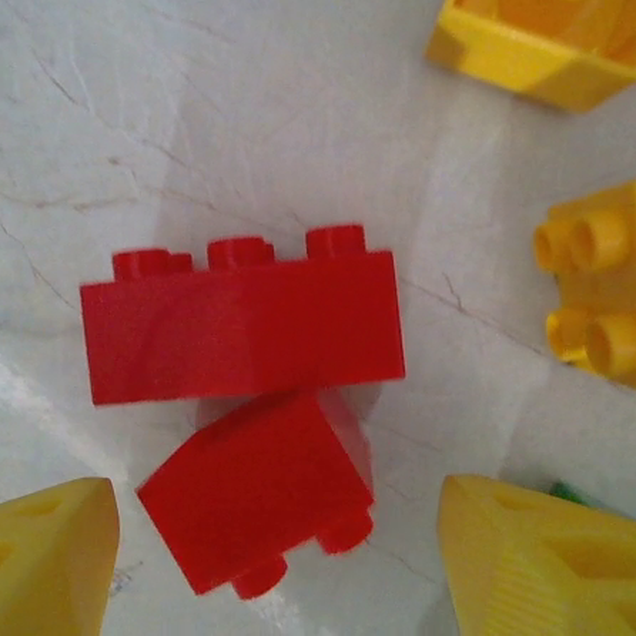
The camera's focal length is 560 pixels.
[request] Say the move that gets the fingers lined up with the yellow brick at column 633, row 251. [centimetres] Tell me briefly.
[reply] Slide 5.1cm to the right and 4.3cm up.
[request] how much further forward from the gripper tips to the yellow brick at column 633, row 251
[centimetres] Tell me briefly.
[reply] It's 0.6cm.
